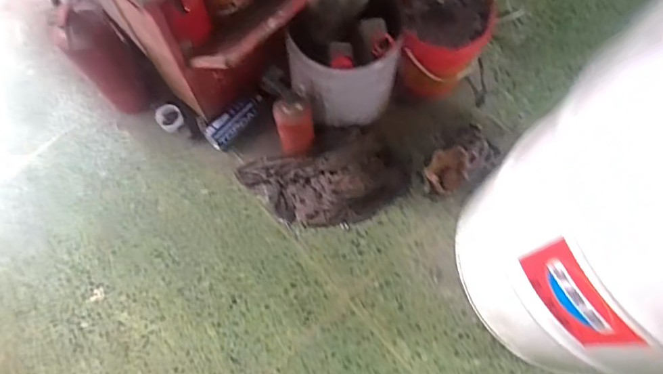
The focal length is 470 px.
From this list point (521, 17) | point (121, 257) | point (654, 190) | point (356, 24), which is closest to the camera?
point (654, 190)

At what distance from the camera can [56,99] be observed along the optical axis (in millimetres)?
1336

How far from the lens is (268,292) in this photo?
3.794 ft

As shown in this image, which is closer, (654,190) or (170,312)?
(654,190)

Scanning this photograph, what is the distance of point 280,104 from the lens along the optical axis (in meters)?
1.088

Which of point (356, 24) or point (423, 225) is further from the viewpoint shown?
point (423, 225)

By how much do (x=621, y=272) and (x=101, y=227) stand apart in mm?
1131

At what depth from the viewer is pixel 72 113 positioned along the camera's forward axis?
1325 mm

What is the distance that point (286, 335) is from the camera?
1.126 m

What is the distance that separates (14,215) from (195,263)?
0.504m

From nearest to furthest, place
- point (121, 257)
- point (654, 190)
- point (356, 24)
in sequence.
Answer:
point (654, 190) < point (356, 24) < point (121, 257)

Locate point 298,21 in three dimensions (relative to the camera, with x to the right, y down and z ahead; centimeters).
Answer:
(-7.3, -36.9, 105.2)

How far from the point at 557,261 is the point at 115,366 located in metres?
0.980

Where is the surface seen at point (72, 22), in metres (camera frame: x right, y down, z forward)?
(-0.561, -0.355, 1.022)

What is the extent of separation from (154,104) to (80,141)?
0.217m

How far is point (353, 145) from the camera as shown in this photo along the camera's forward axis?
117.3 centimetres

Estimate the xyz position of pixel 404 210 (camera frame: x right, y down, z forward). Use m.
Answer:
(0.191, 0.061, 1.226)

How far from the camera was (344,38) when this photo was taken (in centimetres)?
107.9

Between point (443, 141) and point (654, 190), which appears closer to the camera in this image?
point (654, 190)

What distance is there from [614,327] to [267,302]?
743mm

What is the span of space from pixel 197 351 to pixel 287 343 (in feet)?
0.690

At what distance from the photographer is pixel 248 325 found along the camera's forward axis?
3.725ft

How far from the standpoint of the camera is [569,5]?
1.395 m
